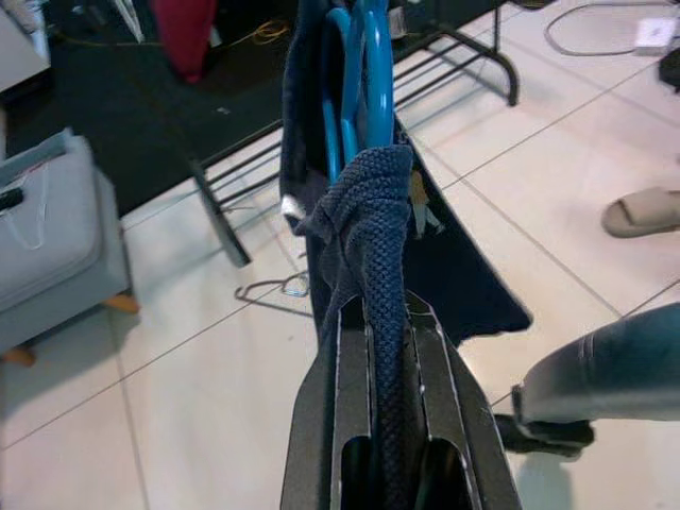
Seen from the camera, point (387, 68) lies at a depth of 0.108 meters.
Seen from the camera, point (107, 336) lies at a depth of 1.123 meters.
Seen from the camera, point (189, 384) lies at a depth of 1.003 meters.
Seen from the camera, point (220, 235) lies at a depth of 1.256 meters.
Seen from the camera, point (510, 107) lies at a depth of 1.288 meters.
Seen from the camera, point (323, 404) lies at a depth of 0.070 meters.
